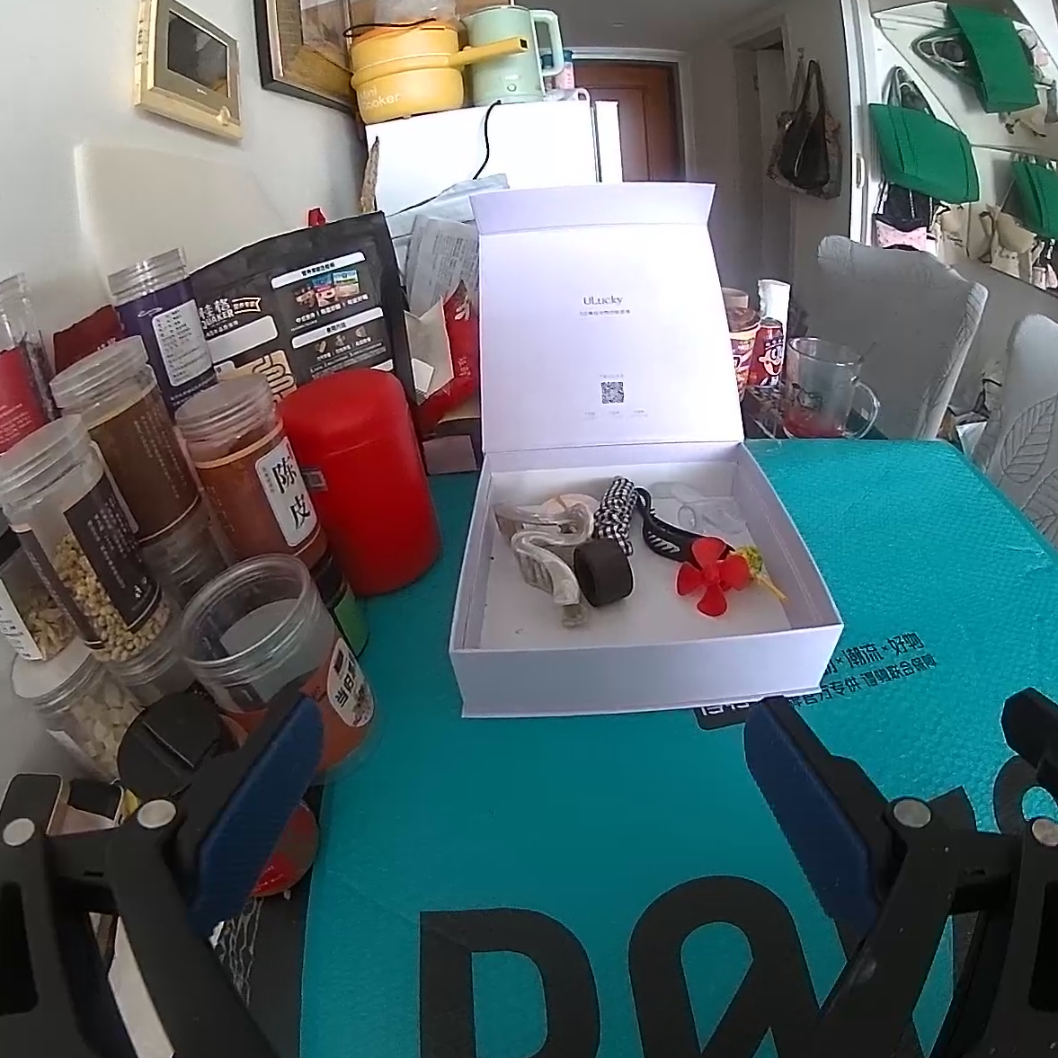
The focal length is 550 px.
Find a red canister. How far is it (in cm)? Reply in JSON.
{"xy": [349, 425], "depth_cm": 33.5}
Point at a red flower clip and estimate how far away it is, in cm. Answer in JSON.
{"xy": [723, 571], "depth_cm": 35.2}
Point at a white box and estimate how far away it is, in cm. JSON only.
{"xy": [599, 279], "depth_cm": 45.5}
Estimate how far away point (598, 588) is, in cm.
35.8
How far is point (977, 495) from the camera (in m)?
0.416
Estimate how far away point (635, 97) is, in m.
2.851
